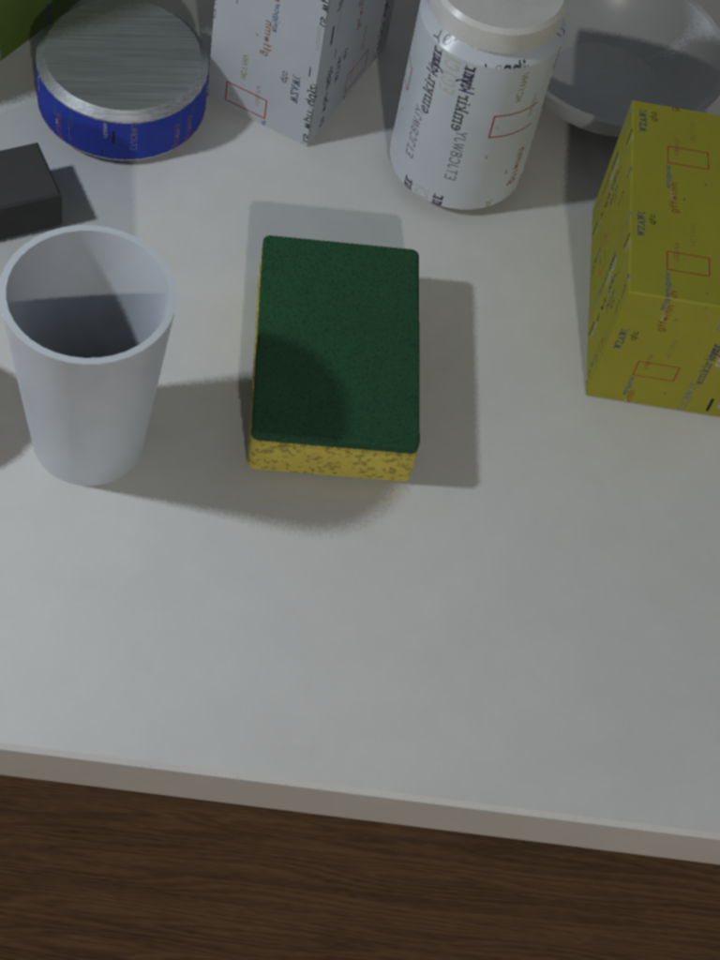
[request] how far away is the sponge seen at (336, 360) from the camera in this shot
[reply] about 30.6 inches
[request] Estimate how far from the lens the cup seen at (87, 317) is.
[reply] about 29.2 inches
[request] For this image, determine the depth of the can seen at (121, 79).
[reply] about 33.3 inches
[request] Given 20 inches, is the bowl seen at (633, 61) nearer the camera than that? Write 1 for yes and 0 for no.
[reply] 0
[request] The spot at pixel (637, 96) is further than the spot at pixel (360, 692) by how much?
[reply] about 8.2 inches
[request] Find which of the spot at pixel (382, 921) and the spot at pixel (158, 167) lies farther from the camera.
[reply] the spot at pixel (382, 921)
